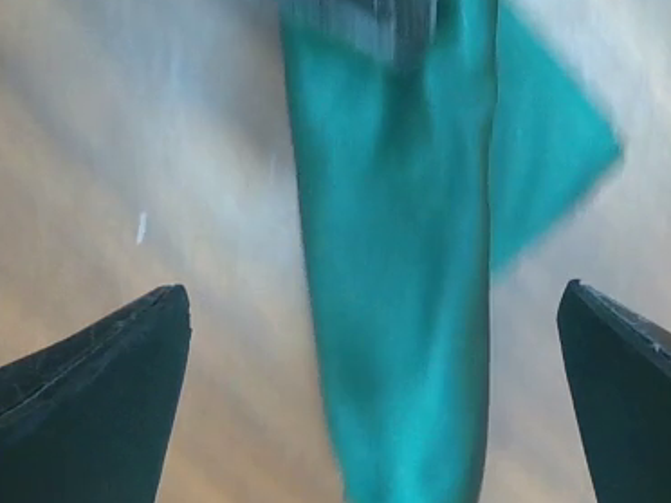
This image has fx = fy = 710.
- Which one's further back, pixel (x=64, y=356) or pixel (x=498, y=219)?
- Pixel (x=498, y=219).
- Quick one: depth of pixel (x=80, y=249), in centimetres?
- Roughly 23.4 cm from the viewpoint.
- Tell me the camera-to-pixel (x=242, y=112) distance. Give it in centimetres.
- Roughly 21.1 cm from the viewpoint.
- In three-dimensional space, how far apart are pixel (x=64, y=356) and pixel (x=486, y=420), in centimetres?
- Somewhere around 15.7 cm.
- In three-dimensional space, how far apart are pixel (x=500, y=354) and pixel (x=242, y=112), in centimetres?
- Looks like 11.8 cm.
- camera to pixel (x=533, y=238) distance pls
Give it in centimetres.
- Looks like 22.3 cm.
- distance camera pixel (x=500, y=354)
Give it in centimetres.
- Somewhere near 24.3 cm.
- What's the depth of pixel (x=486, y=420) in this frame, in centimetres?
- About 23.0 cm from the camera.
